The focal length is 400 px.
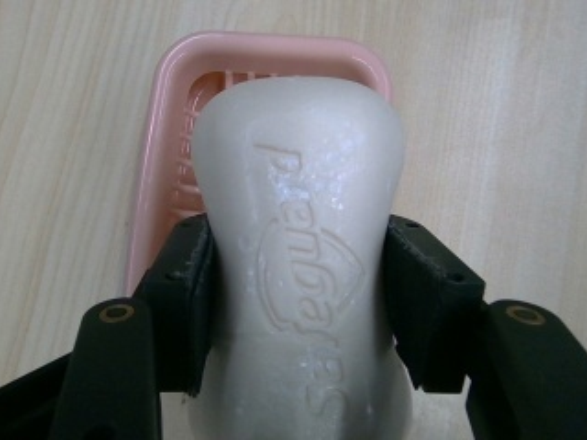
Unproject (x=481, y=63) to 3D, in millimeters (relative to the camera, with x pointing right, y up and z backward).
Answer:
(78, 66, -173)

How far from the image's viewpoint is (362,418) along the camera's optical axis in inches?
2.86

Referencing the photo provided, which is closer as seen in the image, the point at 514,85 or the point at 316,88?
the point at 316,88

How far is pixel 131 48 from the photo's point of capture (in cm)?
17.3

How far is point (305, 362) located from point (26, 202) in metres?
0.157

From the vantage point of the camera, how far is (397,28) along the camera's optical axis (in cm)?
17.4

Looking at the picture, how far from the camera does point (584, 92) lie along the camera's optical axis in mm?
172

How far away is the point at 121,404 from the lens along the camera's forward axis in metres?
0.047

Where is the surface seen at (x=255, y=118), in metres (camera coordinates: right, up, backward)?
(-0.008, 0.020, -0.078)

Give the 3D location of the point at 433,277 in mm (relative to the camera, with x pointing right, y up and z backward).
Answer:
(24, -10, -72)

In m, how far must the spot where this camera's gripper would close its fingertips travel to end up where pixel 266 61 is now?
0.071

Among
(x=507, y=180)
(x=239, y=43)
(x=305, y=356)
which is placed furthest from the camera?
(x=507, y=180)

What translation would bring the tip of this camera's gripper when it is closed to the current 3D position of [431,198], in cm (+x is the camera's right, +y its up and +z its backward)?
(5.6, 1.6, -5.3)

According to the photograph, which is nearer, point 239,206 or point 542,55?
point 239,206

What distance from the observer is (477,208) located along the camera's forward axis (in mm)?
167

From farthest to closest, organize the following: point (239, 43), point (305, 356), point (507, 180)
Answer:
point (507, 180) > point (239, 43) > point (305, 356)

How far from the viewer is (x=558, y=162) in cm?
16.9

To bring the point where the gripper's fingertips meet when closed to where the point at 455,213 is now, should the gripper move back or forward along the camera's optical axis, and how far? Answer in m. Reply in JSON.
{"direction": "forward", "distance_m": 0.053}

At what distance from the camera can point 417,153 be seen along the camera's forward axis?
169 mm

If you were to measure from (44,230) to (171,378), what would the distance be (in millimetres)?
130

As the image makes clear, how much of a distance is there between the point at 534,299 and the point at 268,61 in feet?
0.452

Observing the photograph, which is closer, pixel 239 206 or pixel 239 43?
pixel 239 206

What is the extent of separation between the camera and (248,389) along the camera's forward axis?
7.1cm

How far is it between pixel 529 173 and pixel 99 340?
0.170 m

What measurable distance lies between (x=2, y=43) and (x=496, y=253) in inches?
9.31

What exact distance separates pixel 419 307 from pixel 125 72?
6.32 inches

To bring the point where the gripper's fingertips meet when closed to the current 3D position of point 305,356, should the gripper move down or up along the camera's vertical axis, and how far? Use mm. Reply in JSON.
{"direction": "down", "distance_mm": 17}
